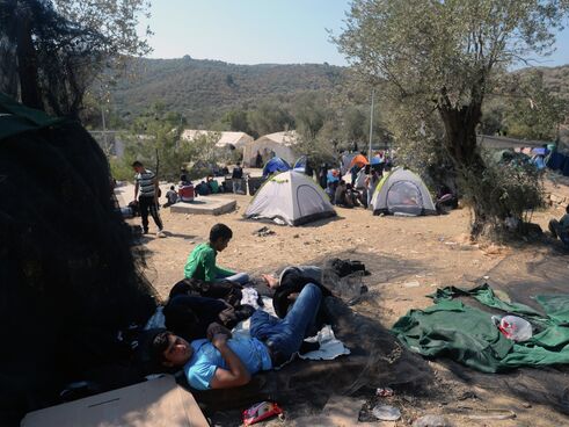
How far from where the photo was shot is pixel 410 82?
838cm

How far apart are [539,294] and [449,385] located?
8.57 ft

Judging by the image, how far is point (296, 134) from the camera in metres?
28.4

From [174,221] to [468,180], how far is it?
7.01 metres

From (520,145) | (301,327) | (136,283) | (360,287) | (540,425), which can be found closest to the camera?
(540,425)

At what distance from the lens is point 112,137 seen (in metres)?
28.7

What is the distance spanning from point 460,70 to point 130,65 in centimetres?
510

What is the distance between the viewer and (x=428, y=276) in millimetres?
6576

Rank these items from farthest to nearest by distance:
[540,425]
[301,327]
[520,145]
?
1. [520,145]
2. [301,327]
3. [540,425]

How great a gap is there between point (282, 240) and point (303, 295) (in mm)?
5549

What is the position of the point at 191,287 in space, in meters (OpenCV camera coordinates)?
(-0.91, 0.72, 4.67)

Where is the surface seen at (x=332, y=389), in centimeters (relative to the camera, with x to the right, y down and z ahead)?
(35, 130, 348)

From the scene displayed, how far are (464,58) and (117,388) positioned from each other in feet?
23.0

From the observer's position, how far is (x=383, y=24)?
8333 millimetres

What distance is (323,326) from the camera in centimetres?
422

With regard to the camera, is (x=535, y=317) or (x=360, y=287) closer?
(x=535, y=317)

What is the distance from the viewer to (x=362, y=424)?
3.14 metres

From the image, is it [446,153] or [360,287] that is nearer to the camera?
[360,287]

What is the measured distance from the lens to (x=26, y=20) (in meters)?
4.47

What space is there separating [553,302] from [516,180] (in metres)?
3.35

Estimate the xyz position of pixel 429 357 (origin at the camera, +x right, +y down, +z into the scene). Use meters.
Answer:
(1.26, 1.25, 4.04)

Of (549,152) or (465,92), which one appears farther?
(549,152)

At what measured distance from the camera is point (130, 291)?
14.7 feet
